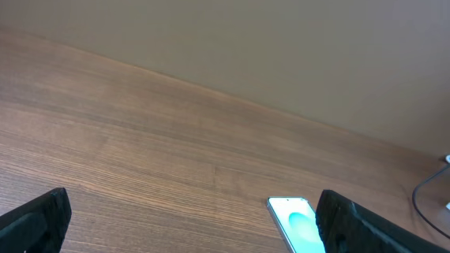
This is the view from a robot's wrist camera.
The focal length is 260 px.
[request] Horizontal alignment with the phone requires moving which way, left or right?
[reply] Right
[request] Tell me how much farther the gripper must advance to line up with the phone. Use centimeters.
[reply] 18.6 centimeters
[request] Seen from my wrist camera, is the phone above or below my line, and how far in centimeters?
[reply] 20.4 centimeters down
